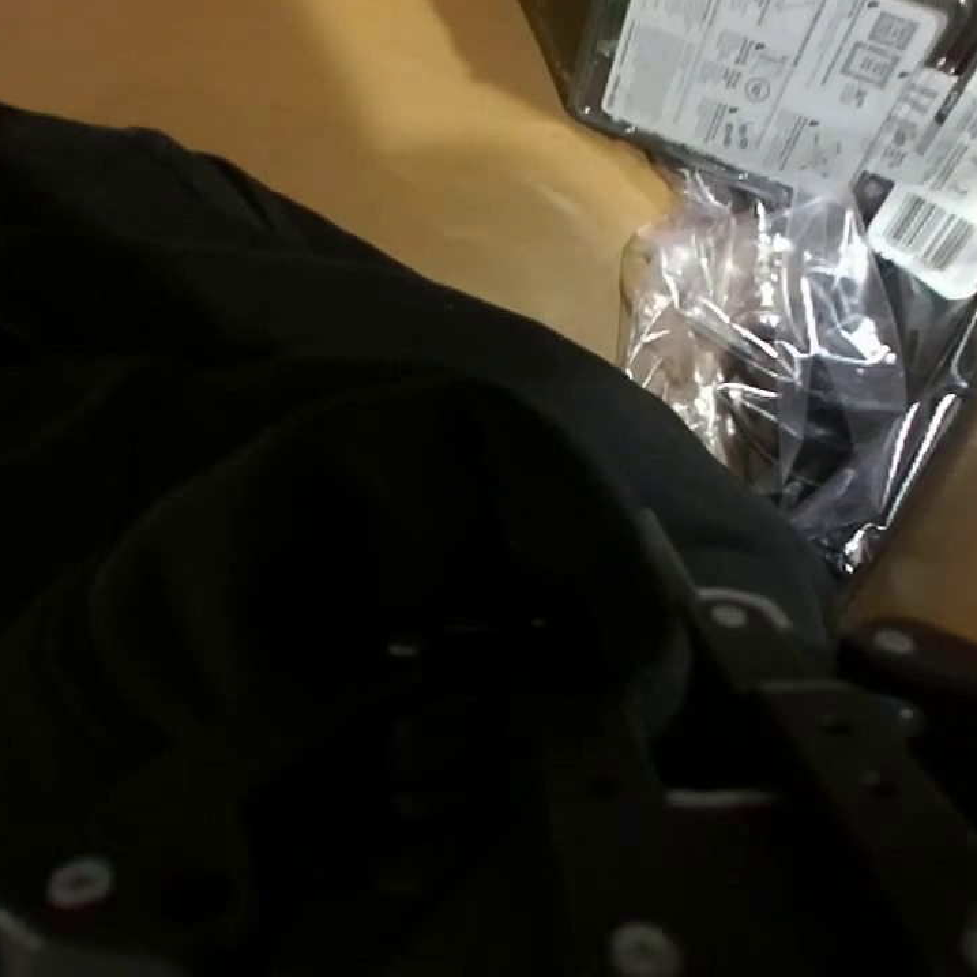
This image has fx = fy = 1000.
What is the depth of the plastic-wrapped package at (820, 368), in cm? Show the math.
True span ≈ 13.9 cm
Edges: (643, 231), (930, 454)
Span in the image = √((930 − 643)² + (454 − 231)²) = 363 px
Depth = focal length × true span / span in the image = 1000 × 13.9 / 363 = 38.3 cm
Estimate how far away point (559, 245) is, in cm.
40.6
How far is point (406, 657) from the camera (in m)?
0.122
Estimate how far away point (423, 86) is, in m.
0.414
